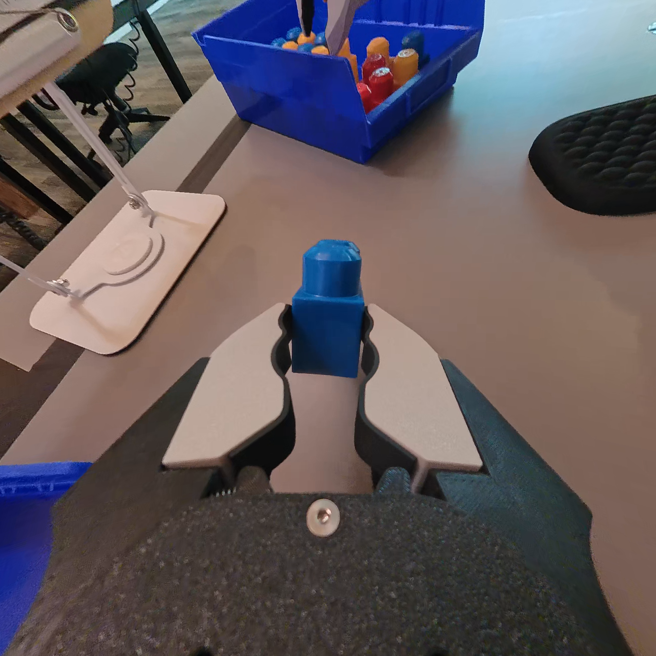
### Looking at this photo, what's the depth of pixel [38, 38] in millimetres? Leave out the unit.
198

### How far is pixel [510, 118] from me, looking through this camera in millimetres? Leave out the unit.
313

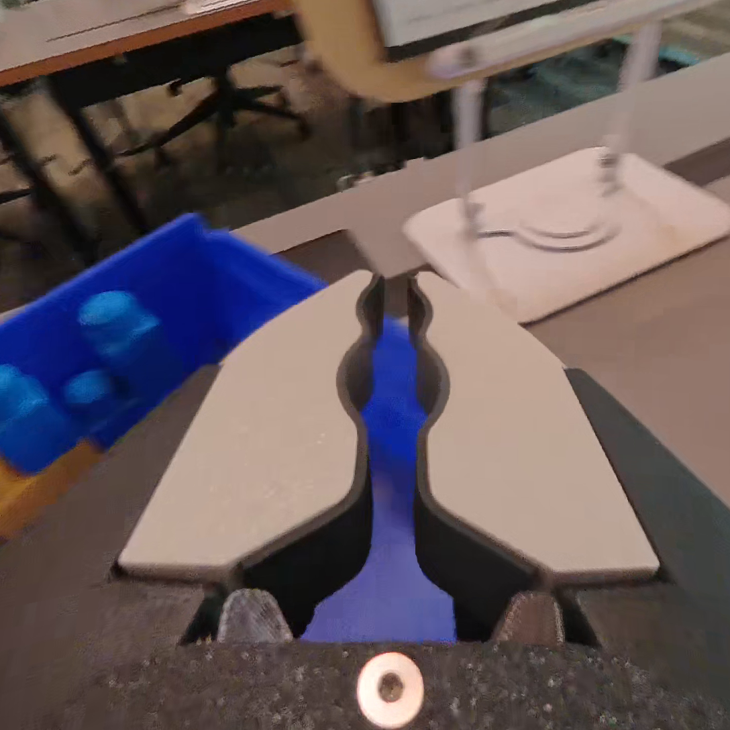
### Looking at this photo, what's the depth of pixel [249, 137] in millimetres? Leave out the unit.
2340

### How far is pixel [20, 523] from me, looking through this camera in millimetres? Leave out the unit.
317

